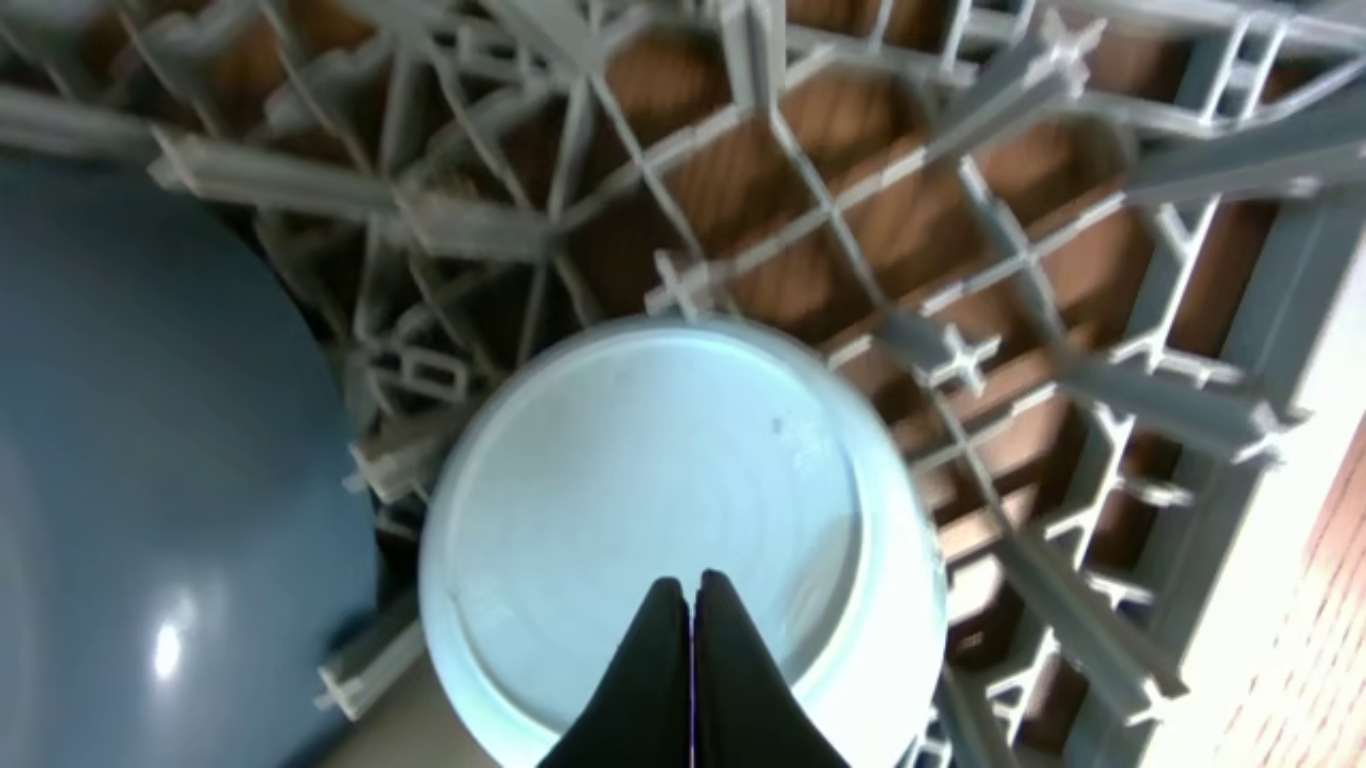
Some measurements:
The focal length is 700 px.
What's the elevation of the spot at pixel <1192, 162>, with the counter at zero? Around 30 millimetres
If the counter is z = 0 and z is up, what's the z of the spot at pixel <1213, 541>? Around 23 millimetres
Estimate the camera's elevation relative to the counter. Around 213 millimetres
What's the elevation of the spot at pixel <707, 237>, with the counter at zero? Around 0 millimetres
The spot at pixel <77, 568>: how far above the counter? Around 103 millimetres
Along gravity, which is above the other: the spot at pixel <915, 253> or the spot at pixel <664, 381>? The spot at pixel <664, 381>
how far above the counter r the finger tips Around 126 millimetres
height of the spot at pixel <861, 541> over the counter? Around 99 millimetres
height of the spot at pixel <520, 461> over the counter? Around 91 millimetres
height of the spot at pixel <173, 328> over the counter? Around 81 millimetres
